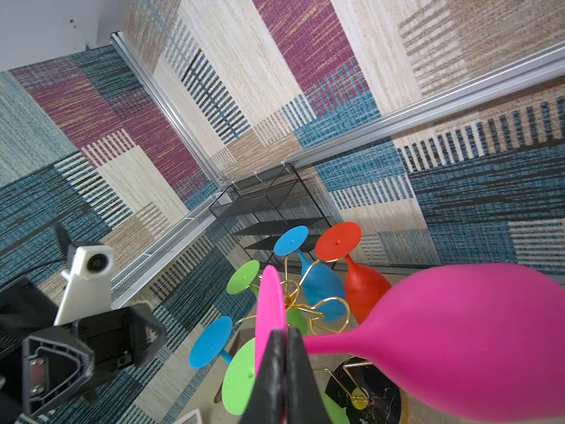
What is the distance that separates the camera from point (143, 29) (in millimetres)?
675

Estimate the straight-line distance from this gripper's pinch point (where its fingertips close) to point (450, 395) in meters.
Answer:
0.09

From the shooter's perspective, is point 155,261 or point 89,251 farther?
point 155,261

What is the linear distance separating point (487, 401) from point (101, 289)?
13.82 inches

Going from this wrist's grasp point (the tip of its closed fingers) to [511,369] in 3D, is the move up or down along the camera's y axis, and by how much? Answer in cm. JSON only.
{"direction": "down", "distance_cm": 1.7}

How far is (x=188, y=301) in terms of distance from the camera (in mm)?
824

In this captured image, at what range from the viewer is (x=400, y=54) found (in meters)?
0.39

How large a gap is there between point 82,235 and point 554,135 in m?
1.02

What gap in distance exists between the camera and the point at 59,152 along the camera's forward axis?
644 mm

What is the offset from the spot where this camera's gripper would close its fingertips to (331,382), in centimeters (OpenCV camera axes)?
(10.3, 28.4, 40.7)

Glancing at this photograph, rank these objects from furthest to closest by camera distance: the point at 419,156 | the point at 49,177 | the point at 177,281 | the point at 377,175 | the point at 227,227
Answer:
the point at 227,227 → the point at 177,281 → the point at 49,177 → the point at 377,175 → the point at 419,156

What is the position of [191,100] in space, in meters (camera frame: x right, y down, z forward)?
(-0.289, -0.329, 0.753)

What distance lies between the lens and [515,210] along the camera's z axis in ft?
1.45

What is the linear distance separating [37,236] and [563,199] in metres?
1.10

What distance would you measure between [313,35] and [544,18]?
31.7 cm

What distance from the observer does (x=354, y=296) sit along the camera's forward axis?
0.39m

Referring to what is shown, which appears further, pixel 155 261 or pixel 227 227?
pixel 227 227

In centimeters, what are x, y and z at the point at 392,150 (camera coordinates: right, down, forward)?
(23.4, -12.2, 50.3)

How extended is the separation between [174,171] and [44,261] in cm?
40.8

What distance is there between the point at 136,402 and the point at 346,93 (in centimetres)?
95.4

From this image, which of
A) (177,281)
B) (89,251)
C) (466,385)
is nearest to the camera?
(466,385)

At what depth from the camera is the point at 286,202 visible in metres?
0.81

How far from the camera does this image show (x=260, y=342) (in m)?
0.12

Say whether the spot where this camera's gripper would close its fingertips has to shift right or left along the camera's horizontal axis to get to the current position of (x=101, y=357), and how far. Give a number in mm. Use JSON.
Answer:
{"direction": "left", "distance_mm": 202}

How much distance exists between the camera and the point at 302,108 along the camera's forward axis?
1.814ft

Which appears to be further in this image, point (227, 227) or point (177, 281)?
point (227, 227)

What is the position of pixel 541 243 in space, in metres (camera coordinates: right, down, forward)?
(0.489, 0.056, 0.448)
